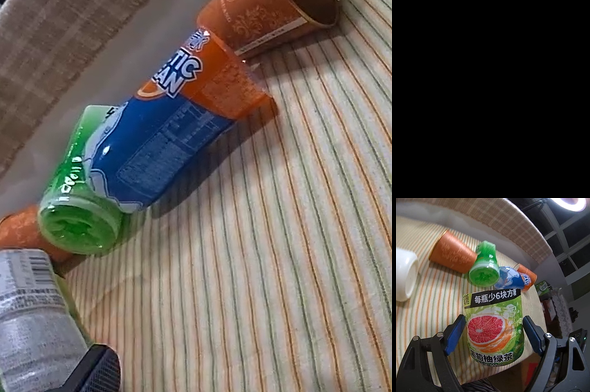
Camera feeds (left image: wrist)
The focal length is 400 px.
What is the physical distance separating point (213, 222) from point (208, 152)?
6.0 centimetres

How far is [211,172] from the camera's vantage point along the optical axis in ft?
0.829

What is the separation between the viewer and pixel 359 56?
0.206m

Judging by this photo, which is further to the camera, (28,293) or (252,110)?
(252,110)

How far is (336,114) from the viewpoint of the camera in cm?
19.7

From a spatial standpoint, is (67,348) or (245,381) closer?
(245,381)

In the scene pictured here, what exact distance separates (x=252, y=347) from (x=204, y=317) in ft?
0.124

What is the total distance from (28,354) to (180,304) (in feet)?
0.290

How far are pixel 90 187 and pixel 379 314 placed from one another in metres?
0.193

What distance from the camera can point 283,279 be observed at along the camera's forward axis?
0.172 metres

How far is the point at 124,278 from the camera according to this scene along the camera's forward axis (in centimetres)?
27.0

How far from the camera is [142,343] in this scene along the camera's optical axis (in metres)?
0.222

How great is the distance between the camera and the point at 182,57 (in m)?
0.224

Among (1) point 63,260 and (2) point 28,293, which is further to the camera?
(1) point 63,260

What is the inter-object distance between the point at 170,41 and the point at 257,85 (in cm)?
24.8

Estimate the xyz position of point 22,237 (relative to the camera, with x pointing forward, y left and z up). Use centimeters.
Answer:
(32.3, 15.3, -3.2)

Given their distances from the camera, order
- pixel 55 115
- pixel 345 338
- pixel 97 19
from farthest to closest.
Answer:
pixel 55 115 → pixel 97 19 → pixel 345 338

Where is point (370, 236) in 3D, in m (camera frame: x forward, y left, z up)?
(0.149, -0.070, -0.016)

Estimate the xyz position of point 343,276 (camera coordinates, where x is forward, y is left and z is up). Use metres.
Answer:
(0.149, -0.059, -0.032)

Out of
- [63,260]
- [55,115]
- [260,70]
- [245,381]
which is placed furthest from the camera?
[55,115]

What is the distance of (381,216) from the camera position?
14.9cm

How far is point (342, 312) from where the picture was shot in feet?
0.462

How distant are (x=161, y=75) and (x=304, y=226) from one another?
12.5 cm
